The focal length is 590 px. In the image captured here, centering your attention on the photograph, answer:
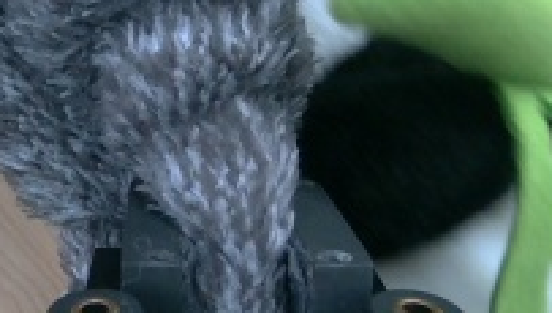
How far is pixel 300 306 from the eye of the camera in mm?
79

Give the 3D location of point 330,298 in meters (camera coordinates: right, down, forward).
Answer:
(0.007, 0.018, 0.077)

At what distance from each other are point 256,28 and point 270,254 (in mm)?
32

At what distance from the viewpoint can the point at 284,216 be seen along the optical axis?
84 millimetres

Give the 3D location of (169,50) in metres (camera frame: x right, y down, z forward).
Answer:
(-0.015, -0.015, 0.082)

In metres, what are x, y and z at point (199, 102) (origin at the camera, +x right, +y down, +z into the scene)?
(-0.011, -0.008, 0.084)

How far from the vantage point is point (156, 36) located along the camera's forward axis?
82 millimetres

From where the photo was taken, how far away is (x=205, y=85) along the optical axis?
83mm

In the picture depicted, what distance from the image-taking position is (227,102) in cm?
8.5

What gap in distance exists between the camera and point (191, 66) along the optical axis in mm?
82

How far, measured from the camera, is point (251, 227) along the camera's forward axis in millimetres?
81

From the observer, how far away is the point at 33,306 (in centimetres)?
17.9

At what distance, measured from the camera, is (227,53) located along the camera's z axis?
0.083 m
